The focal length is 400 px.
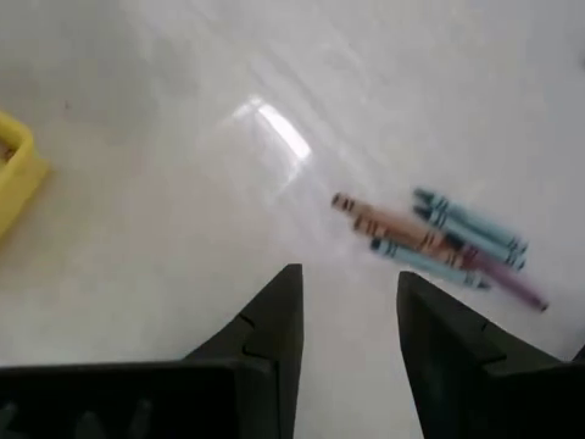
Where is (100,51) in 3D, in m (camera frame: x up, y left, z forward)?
(0.107, 0.122, 0.259)

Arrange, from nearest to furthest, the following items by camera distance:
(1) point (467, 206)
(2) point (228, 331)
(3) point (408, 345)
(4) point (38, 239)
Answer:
(2) point (228, 331) → (3) point (408, 345) → (4) point (38, 239) → (1) point (467, 206)

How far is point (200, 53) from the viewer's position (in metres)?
0.267

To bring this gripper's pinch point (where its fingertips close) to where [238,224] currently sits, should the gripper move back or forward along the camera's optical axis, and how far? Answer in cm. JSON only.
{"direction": "forward", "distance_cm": 15.3}

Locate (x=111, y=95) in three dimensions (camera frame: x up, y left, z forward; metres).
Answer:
(0.078, 0.114, 0.257)

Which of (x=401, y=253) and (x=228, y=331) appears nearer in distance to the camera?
(x=228, y=331)

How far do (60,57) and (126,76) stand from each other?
0.131ft

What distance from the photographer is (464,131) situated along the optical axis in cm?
28.9

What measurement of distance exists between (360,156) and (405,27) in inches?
4.14

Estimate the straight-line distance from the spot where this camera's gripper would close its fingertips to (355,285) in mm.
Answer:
163

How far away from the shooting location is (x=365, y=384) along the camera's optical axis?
260 mm

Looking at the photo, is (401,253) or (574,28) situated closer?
(401,253)

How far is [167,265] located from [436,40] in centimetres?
25.0

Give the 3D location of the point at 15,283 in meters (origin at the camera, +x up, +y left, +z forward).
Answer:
(-0.038, 0.163, 0.241)

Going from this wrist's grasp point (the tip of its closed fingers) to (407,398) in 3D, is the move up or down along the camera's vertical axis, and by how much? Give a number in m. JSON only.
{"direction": "down", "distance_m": 0.102}

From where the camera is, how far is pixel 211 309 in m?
0.253

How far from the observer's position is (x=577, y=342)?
11.19 inches

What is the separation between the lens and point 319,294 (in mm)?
263

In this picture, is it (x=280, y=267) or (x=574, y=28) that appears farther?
(x=574, y=28)

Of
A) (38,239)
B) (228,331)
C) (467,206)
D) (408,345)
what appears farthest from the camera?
(467,206)

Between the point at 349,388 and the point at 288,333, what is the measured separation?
21.0cm

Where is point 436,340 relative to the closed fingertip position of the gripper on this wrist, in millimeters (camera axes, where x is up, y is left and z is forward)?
(-4, -11, -32)

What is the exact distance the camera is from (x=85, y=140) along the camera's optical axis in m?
0.253

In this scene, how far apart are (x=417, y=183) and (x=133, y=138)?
193mm

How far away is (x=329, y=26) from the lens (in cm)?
28.0

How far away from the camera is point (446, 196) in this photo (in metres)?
0.282

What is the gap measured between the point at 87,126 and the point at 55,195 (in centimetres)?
4.7
